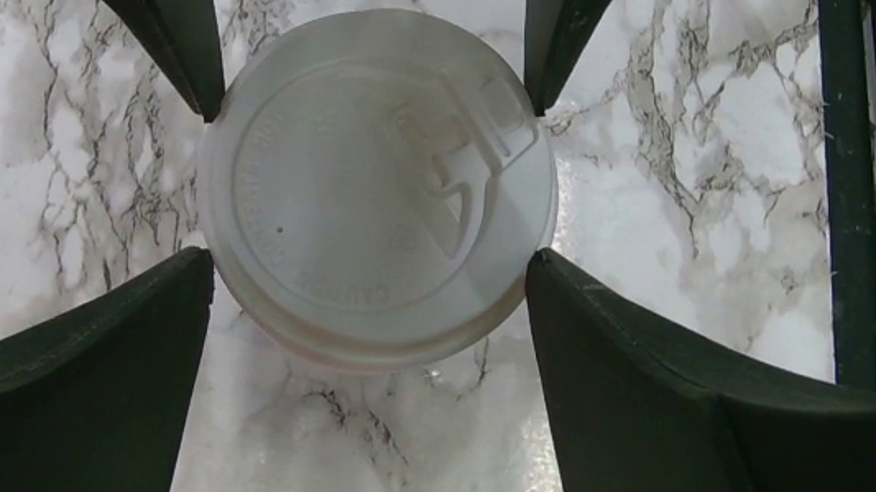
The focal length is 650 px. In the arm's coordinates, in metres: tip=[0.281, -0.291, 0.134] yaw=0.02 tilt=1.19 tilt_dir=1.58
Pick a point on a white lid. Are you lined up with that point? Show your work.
White lid: pixel (378, 168)
Where the gripper would land if lowered straight down: (368, 266)
Gap right in the image ≈ 0.002 m
Gap up in the image ≈ 0.020 m
Image right, in the arm's axes = (cos(yaw), sin(yaw)) = (cos(0.02), sin(0.02)) = (1.000, 0.020)
Image up, in the arm's axes = (-sin(yaw), cos(yaw)) = (-0.020, 1.000)
Move = gap right × image right + gap up × image up = 0.002 × (1.000, 0.020) + 0.020 × (-0.020, 1.000) = (0.002, 0.020) m
Goal = tip + move = (0.281, -0.291) + (0.002, 0.020) = (0.283, -0.271) m
Length of the move = √(0.002² + 0.020²) = 0.02010 m
Lined up (within 0.02 m)? 0.02010 ≥ 0.02, so no
